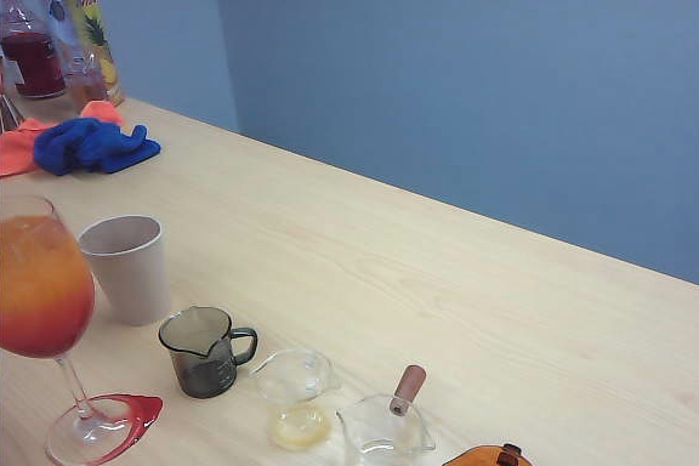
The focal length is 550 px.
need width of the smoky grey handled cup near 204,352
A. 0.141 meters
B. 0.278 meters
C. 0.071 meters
C.
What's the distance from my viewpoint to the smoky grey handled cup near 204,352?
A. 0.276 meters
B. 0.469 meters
B.
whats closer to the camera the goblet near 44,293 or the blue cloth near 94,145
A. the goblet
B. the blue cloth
A.
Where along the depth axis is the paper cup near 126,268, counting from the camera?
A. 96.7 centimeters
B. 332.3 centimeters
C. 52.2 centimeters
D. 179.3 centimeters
C.
